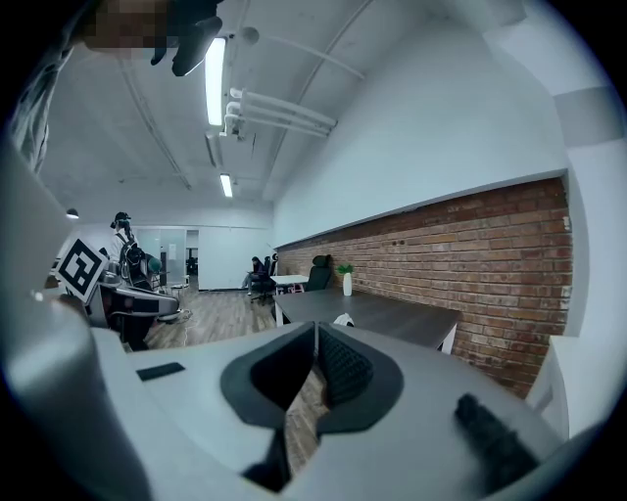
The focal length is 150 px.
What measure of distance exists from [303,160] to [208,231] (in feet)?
12.199

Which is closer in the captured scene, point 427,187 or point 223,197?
point 427,187

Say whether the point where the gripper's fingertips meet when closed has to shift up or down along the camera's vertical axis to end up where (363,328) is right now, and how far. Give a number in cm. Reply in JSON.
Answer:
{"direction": "down", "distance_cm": 32.5}

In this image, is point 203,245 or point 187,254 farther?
point 187,254

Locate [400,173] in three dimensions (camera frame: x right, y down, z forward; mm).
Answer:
(591, -542, 889)

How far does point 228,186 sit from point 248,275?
2466mm

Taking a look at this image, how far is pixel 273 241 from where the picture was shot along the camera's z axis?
4670 millimetres

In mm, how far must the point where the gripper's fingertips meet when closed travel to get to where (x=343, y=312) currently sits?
855

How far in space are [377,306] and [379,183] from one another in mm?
931

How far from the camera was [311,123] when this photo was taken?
1.594 meters

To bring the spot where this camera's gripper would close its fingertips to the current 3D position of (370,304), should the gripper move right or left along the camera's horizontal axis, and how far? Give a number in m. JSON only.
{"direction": "right", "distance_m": 0.398}

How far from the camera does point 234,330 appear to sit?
1.925 metres

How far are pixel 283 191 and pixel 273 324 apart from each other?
3.165m

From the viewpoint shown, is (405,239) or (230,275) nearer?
(405,239)

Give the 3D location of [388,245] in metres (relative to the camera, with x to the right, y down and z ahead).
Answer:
(0.598, -0.044, 1.150)

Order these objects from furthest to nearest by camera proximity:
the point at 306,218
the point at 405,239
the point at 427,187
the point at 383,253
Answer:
the point at 306,218, the point at 383,253, the point at 405,239, the point at 427,187

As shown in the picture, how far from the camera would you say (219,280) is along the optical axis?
410.5cm

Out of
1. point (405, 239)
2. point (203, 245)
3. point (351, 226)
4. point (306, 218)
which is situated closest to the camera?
point (405, 239)

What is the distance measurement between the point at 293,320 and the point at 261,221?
454.5cm

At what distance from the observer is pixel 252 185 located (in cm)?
383.8

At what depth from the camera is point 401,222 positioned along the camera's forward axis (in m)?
1.042

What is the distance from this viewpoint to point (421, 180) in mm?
757

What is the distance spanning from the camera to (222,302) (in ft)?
10.292

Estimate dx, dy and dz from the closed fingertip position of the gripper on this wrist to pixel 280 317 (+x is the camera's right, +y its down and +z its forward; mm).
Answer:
(-327, 580, 1191)

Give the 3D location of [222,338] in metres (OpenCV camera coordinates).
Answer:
(-1.291, 1.215, 1.665)

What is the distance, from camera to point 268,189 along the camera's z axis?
403.8 cm

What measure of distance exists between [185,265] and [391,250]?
6440 millimetres
